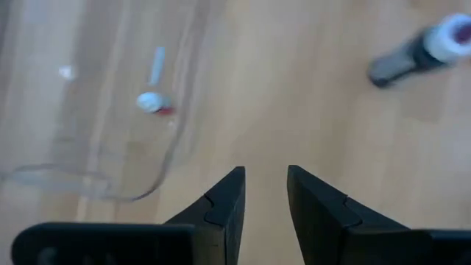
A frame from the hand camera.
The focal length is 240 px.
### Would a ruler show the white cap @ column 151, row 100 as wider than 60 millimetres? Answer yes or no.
no

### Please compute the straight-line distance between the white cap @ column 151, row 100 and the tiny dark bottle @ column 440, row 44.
242 millimetres

